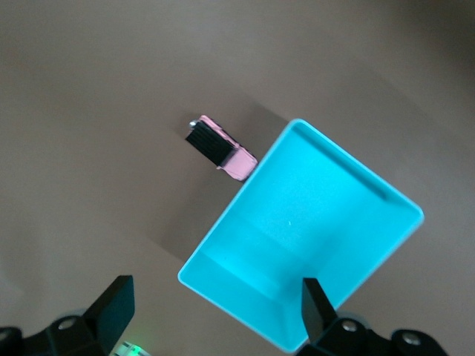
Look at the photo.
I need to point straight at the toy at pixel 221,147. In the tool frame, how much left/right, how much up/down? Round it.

Move the gripper 1 cm left and 7 cm up.

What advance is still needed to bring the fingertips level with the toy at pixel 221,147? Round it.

The toy at pixel 221,147 is 31 cm ahead.

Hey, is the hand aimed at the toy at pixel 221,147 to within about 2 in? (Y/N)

N

